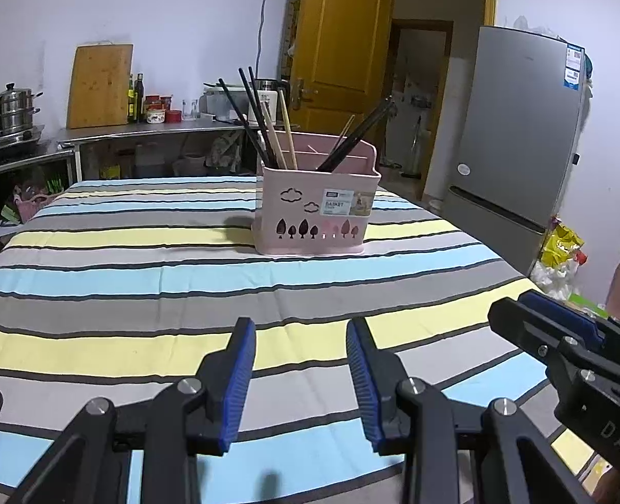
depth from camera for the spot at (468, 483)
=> 0.14 metres
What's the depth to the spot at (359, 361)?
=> 0.10 metres
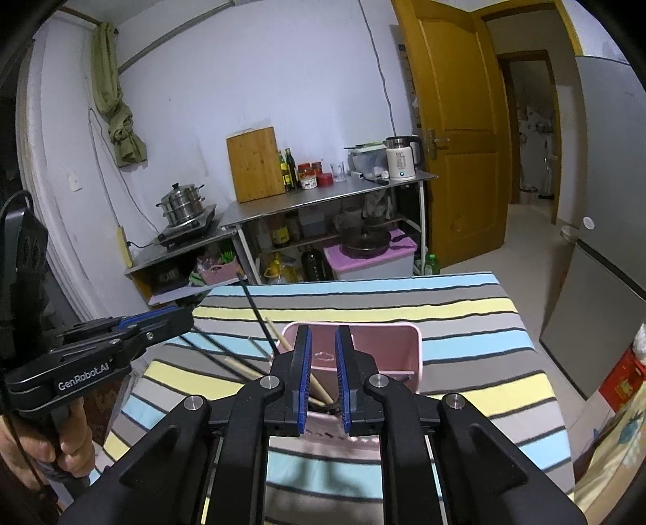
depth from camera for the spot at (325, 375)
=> 0.24 metres
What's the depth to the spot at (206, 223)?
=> 1.20 metres
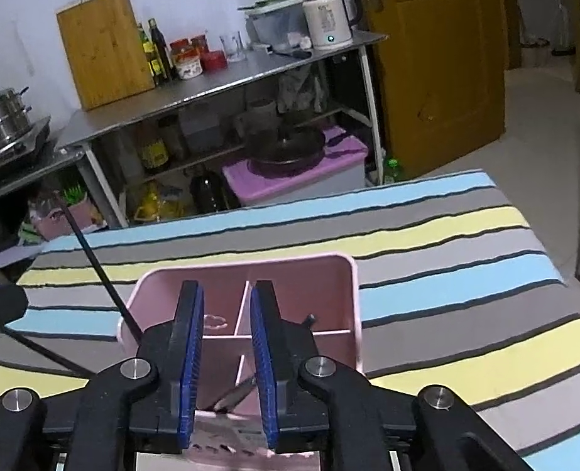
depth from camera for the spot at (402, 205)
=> 0.50 metres
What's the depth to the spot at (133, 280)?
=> 0.48 metres
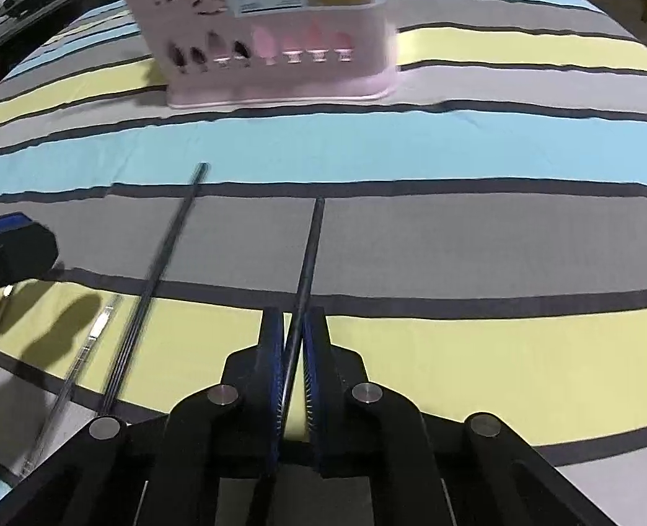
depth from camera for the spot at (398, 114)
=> 0.17 metres
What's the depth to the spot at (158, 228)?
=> 0.16 metres
